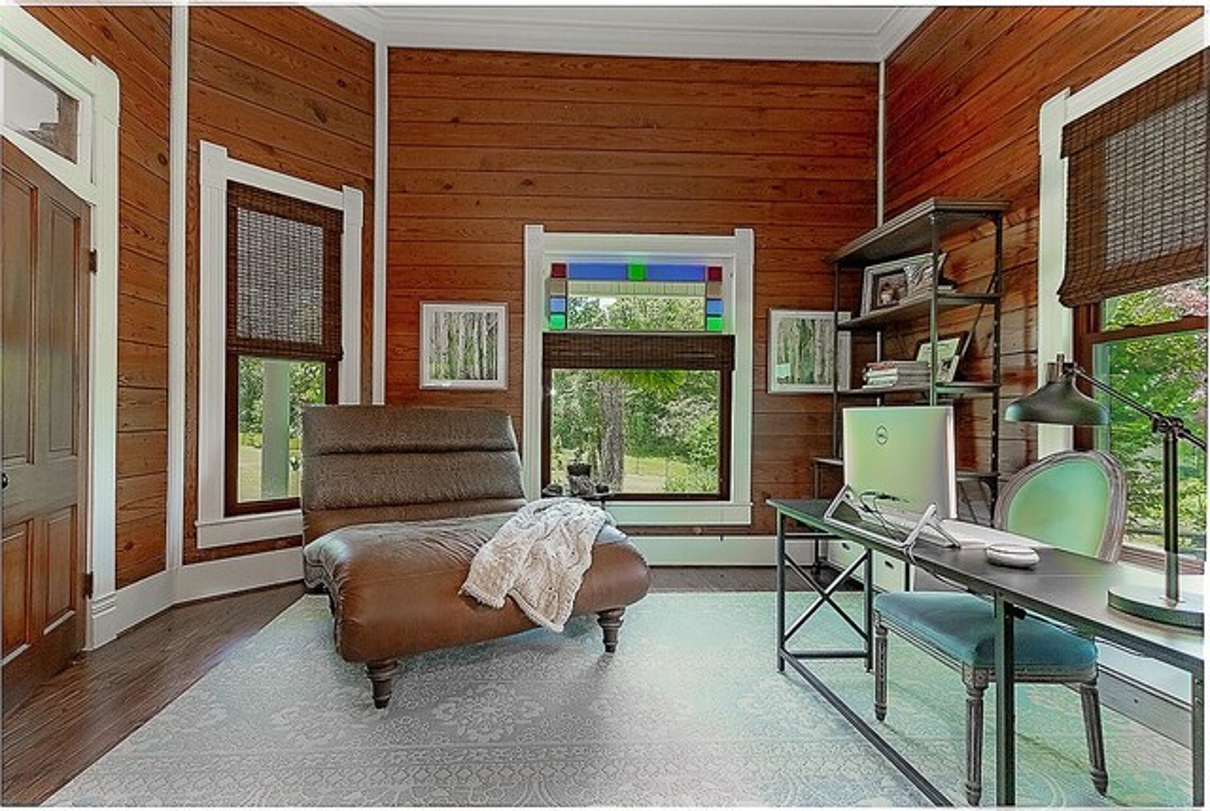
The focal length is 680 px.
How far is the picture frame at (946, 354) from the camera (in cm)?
356.1
